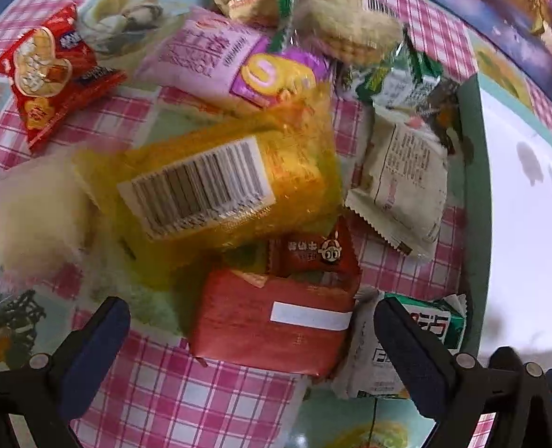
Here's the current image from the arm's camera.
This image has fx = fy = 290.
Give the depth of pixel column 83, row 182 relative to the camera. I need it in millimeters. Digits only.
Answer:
95
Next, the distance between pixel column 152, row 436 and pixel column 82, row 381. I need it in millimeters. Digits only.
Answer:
88
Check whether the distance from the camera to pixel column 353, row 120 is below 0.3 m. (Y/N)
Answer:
Y
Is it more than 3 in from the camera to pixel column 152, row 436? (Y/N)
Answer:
Y
